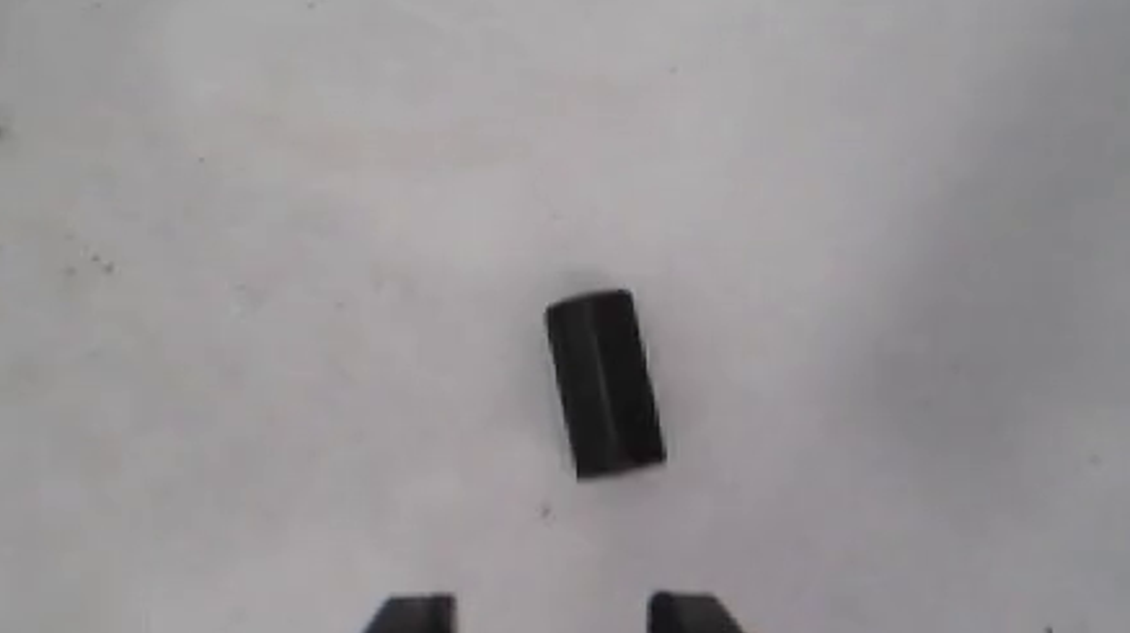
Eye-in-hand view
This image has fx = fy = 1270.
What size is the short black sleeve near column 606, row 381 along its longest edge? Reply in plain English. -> Best guess, 0.033 m.
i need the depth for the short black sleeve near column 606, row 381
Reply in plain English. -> It's roughly 0.237 m from the lens.
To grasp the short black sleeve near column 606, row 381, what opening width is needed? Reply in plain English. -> I'd estimate 0.017 m.
